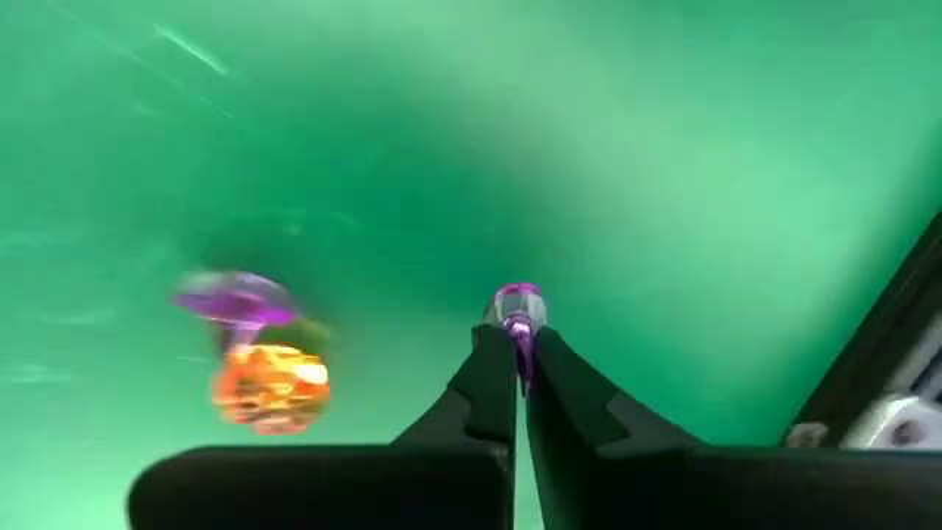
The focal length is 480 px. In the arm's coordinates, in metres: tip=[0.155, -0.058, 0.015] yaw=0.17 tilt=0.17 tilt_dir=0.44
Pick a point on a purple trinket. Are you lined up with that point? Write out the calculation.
Purple trinket: pixel (515, 311)
Spot straight below the gripper: (510, 322)
Error right in the image ~ -0.002 m
Error up in the image ~ 0.008 m
Image right, in the arm's axes = (cos(yaw), sin(yaw)) = (cos(0.17), sin(0.17)) = (0.986, 0.169)
Image up, in the arm's axes = (-sin(yaw), cos(yaw)) = (-0.169, 0.986)
Move = error right * image right + error up * image up = -0.002 * (0.986, 0.169) + 0.008 * (-0.169, 0.986) = (-0.003, 0.008) m
New position = tip + move = (0.155, -0.058) + (-0.003, 0.008) = (0.152, -0.050) m
Distance to move = sqrt((-0.003)**2 + 0.008**2) = 0.009 m
Lined up (within 0.02 m)? 0.009 < 0.02, so yes
